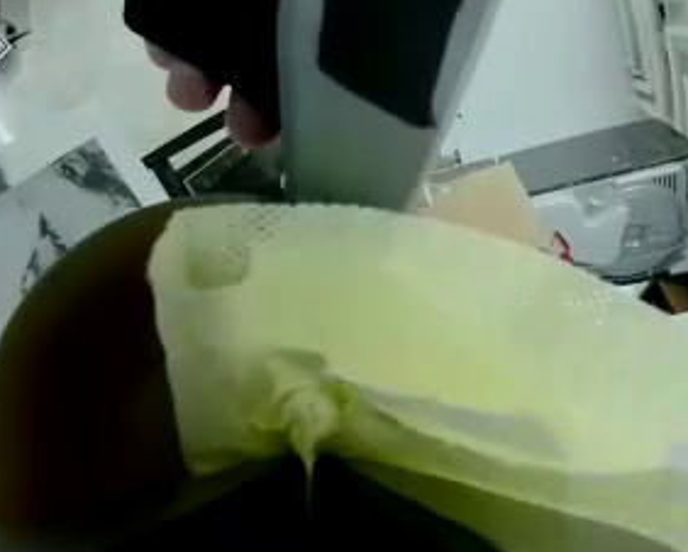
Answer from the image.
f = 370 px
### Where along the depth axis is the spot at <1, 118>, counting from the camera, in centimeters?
It's 80.5 cm away.

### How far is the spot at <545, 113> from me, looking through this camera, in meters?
It's about 2.680 m away.

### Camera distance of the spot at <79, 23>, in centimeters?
It's about 99.6 cm away.

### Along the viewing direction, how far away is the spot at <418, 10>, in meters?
It's 0.046 m away.

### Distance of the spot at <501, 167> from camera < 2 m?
Yes

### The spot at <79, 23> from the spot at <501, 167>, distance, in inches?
My estimate is 61.6 in.

